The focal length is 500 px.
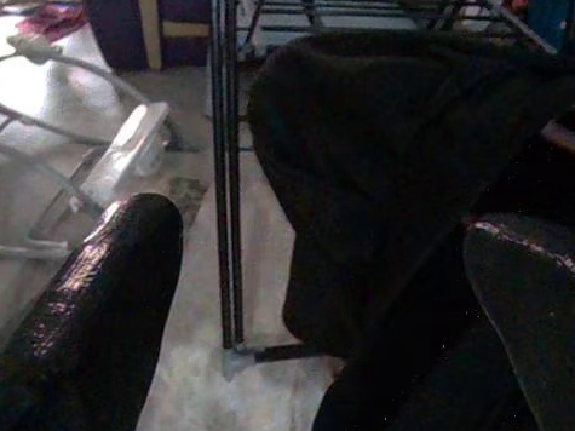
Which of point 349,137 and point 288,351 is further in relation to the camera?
point 288,351

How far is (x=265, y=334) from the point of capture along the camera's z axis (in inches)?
36.10

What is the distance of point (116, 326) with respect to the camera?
71 mm

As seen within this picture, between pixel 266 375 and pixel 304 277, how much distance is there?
0.531 metres

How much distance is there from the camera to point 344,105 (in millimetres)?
255

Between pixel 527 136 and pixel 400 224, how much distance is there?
78 mm

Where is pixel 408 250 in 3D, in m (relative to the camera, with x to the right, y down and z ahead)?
(0.061, 0.017, 0.249)

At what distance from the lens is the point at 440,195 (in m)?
0.224

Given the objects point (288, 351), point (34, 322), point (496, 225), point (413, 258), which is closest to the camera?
point (34, 322)

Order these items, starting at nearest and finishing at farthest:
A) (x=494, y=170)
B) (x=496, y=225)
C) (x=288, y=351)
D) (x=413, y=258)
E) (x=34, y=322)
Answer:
(x=34, y=322) < (x=496, y=225) < (x=494, y=170) < (x=413, y=258) < (x=288, y=351)

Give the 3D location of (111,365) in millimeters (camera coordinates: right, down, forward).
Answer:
(-24, 21, 70)

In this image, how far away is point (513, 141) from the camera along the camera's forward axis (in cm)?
19.6

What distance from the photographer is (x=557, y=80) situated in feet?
0.643

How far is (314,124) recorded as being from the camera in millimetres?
275

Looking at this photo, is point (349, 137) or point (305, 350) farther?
point (305, 350)

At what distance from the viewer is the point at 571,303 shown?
0.231ft

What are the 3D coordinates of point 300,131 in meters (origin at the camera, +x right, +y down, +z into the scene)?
(0.008, -0.049, 0.286)

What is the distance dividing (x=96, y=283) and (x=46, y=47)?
115.5cm

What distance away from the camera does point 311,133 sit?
0.279 meters

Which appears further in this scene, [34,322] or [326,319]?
[326,319]

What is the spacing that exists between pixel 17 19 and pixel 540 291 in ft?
6.389

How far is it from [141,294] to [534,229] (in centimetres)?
6.6

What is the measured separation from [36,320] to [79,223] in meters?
1.074
